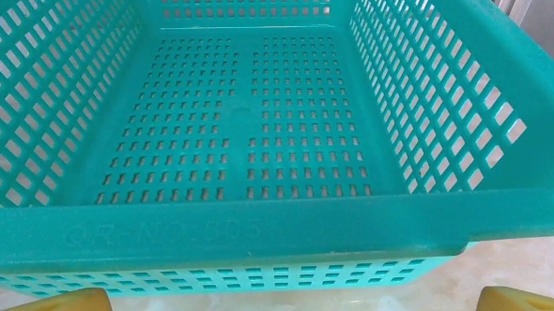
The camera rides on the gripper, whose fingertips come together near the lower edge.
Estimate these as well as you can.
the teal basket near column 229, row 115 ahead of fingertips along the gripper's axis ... 20 centimeters.
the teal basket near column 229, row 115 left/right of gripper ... Left.
